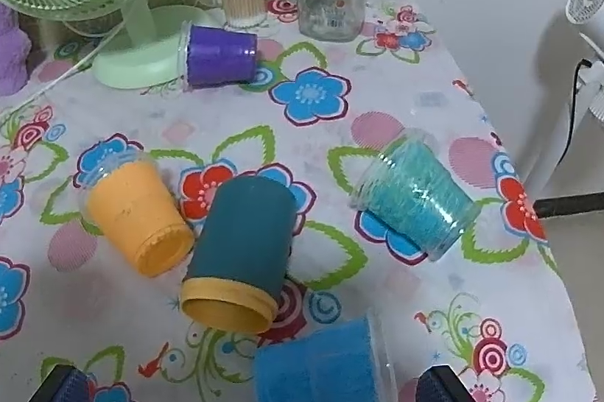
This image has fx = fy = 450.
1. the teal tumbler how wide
6.6 centimeters
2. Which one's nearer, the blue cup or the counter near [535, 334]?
the blue cup
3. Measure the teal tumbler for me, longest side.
11.8 centimeters
